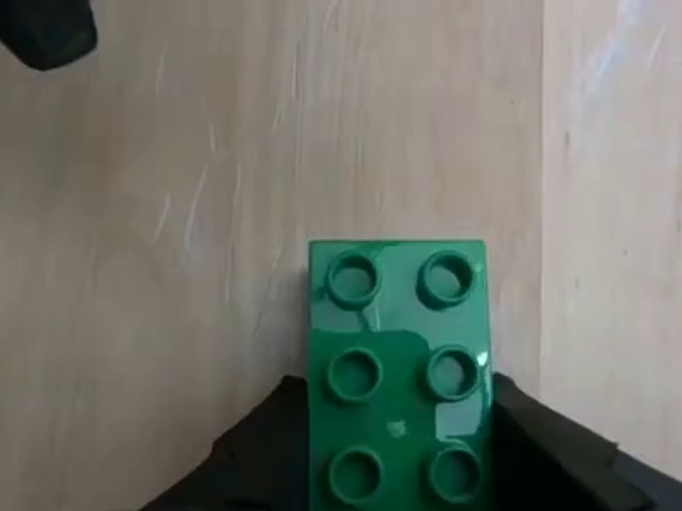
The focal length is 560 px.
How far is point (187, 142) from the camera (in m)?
0.103
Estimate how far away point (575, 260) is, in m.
0.111
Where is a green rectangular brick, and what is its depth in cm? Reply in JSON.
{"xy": [402, 496], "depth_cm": 8.2}
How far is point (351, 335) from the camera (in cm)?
8.4
